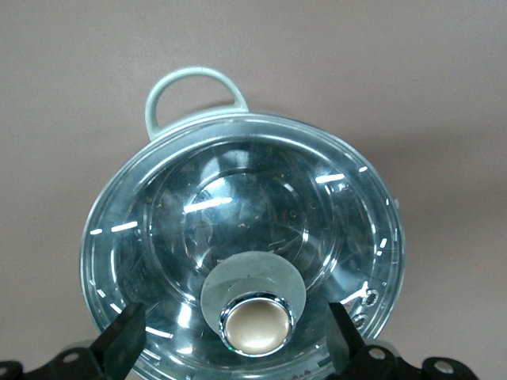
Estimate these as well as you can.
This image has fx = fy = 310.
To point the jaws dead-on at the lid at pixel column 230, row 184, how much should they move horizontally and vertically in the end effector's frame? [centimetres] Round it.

left 2; up 6

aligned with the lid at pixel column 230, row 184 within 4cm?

no

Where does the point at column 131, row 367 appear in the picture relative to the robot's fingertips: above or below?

below

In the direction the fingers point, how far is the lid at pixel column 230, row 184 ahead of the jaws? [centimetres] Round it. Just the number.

15

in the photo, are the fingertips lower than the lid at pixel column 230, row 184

yes

